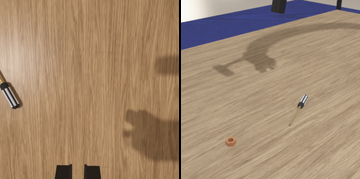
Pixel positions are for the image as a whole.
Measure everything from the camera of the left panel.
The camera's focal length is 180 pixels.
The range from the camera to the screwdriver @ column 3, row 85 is 11.0 in.
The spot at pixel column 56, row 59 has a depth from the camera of 11.4 in.
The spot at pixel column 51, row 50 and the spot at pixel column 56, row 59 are 0.6 in apart.
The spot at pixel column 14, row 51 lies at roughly 11.2 in from the camera.
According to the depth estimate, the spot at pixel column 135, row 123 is 12.2 in from the camera.
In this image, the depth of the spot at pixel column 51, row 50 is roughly 11.3 in.
